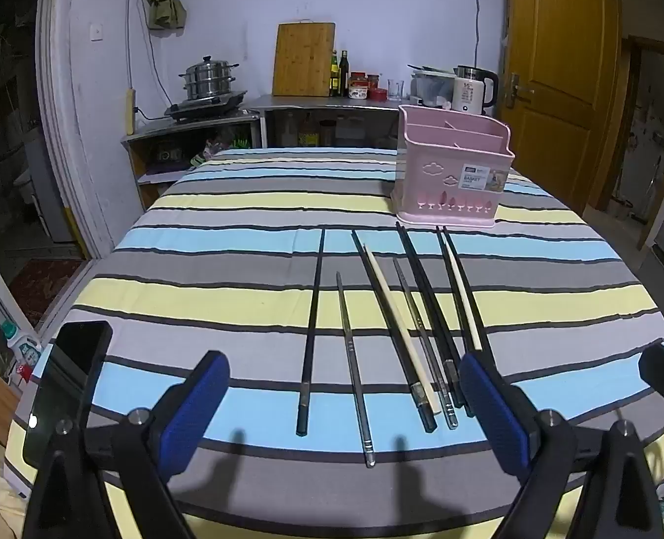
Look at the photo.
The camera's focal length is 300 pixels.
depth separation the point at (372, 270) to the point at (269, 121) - 0.97 meters.
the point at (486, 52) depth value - 1.22 meters.
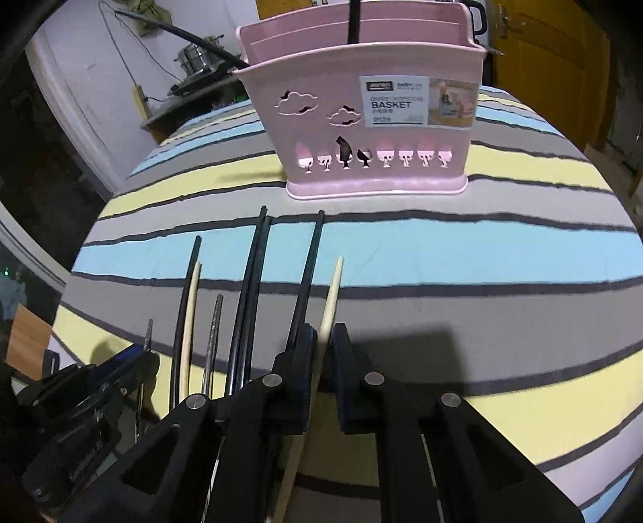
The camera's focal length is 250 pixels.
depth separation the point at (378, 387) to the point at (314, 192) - 0.10 meters.
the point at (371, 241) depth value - 0.14 meters.
